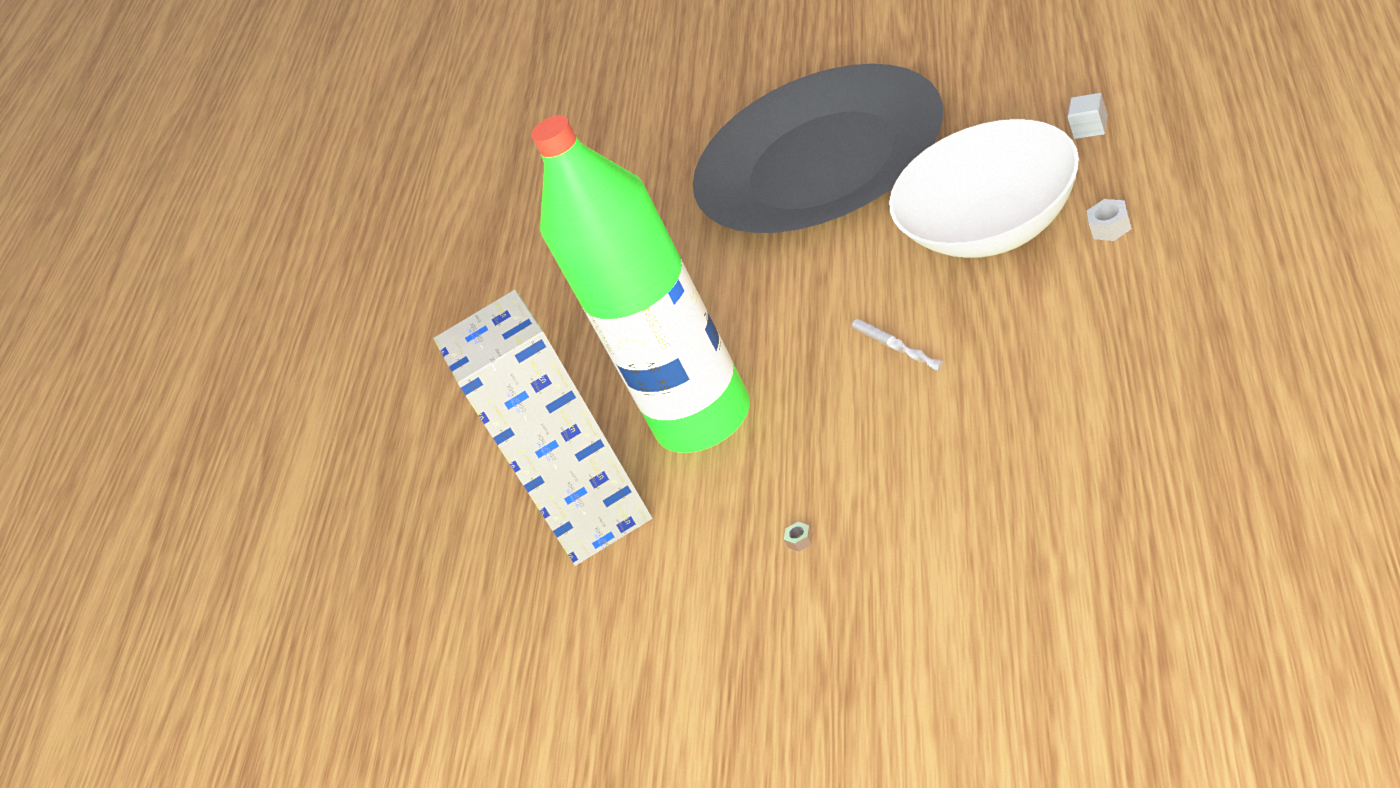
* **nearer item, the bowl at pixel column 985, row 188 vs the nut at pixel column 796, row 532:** The nut.
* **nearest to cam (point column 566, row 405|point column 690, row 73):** Point column 566, row 405.
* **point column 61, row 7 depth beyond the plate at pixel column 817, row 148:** 1.08 m.
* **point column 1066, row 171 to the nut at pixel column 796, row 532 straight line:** 0.41 m.
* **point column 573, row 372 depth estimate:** 1.65 m.
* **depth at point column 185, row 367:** 1.92 m.
